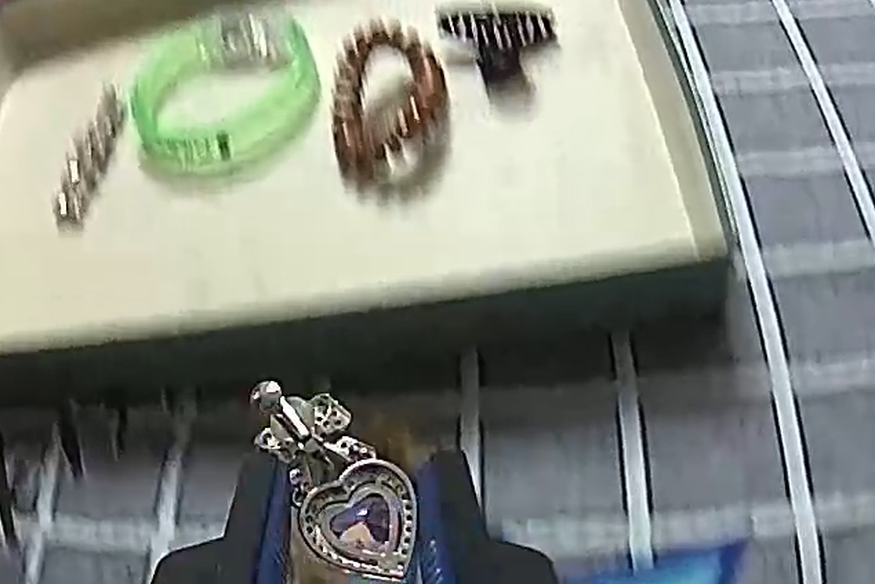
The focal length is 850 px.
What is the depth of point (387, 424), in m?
0.23
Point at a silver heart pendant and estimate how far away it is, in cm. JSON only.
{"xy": [358, 519], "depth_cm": 12.9}
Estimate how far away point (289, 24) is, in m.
0.34
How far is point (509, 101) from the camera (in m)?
0.29
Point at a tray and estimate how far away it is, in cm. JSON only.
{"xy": [565, 207], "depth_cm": 25.6}
